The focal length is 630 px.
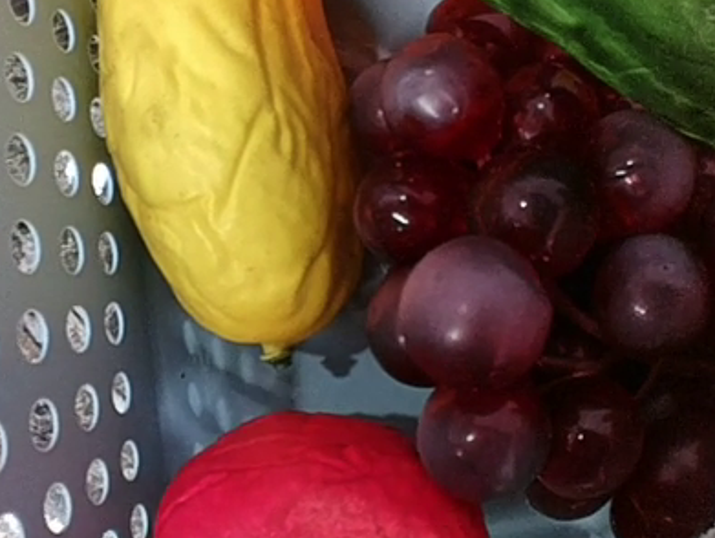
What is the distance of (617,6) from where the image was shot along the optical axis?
69 mm

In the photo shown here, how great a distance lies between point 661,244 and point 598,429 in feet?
0.099

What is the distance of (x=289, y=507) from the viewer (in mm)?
82

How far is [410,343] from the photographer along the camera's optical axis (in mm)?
82

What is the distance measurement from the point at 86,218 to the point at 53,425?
4.1 centimetres

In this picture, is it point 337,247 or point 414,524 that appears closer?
point 414,524

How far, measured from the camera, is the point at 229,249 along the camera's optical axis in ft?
0.340

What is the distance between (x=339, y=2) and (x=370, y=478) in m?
0.107

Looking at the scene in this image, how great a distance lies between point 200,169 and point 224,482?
50mm

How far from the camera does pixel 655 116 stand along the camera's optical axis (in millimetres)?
89

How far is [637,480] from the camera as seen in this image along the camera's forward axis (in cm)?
9.6

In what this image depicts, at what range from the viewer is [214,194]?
10.1 cm

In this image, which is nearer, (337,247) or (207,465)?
(207,465)

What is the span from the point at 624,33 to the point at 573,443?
0.060 metres

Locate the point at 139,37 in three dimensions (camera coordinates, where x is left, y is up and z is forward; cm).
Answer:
(3.7, 4.0, 9.8)

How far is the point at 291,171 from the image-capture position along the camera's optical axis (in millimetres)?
105

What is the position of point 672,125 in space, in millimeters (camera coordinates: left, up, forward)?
(-49, 22, 88)

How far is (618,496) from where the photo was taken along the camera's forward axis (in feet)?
0.335

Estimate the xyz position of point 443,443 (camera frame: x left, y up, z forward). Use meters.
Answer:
(-0.013, -0.025, 0.089)
